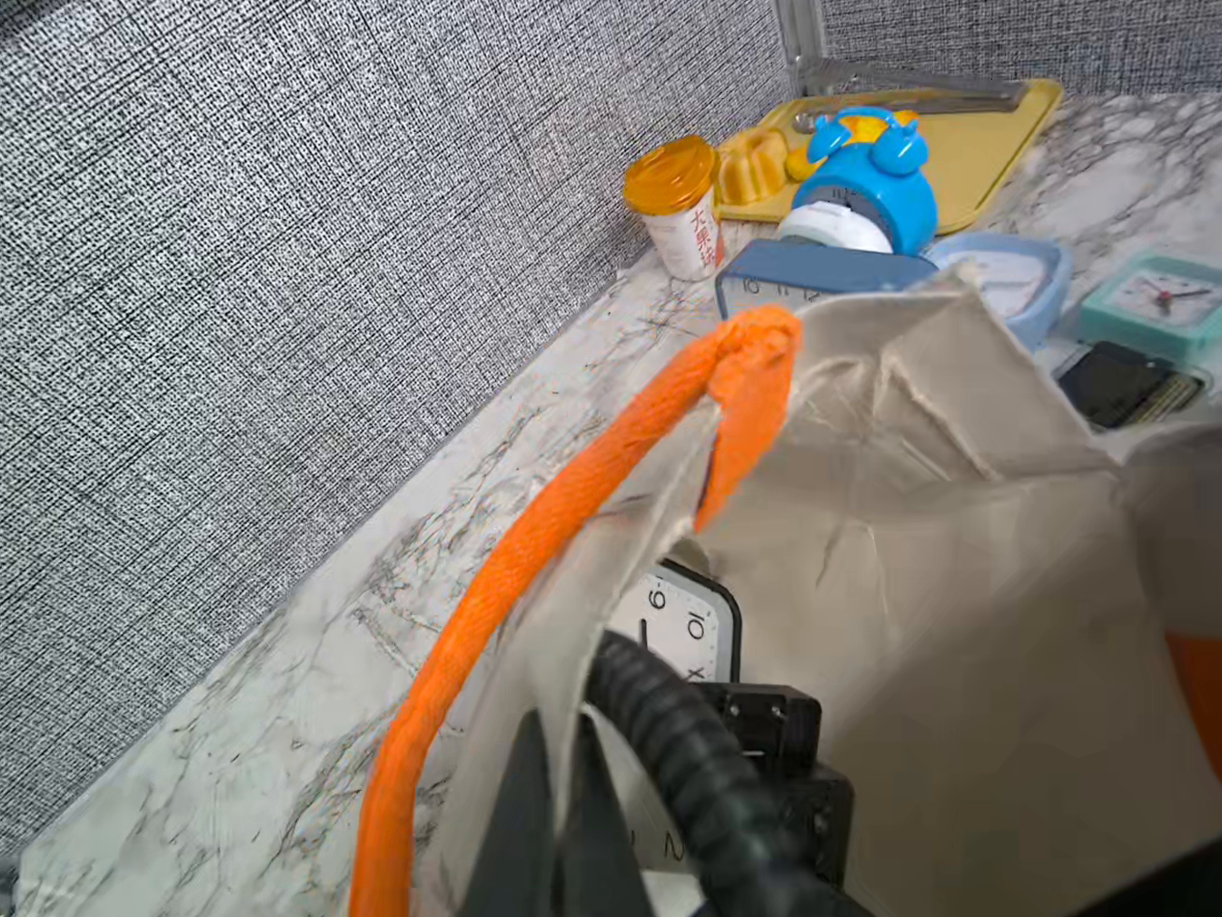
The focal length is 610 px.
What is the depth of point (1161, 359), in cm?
35.9
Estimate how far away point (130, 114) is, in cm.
45.0
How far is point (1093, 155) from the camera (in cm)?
49.7
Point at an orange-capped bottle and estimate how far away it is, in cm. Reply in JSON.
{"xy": [667, 187], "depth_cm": 57.7}
